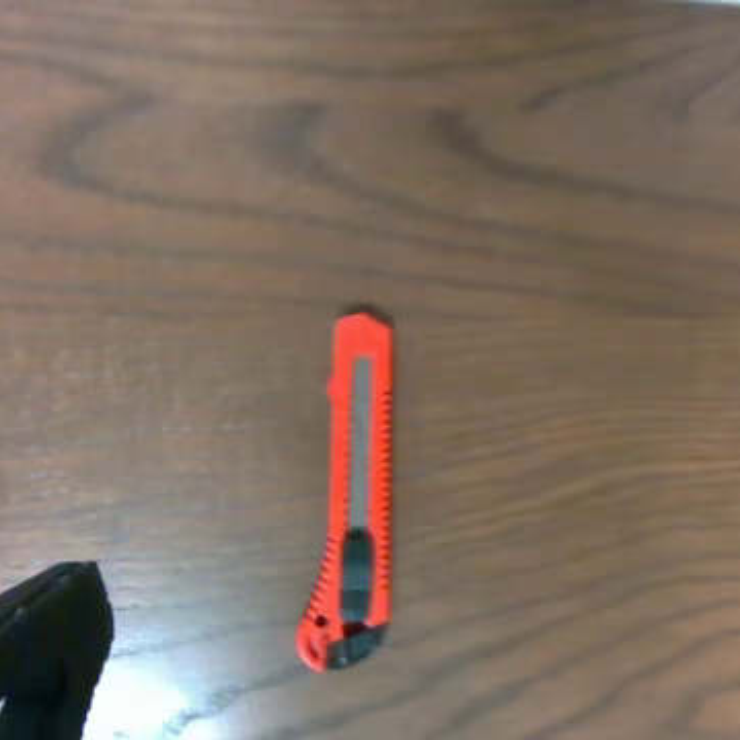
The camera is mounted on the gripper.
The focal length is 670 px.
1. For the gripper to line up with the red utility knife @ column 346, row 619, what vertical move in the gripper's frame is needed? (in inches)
down: 5.5
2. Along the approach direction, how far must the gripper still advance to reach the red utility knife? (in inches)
5.4
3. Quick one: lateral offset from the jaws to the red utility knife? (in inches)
left: 1.2
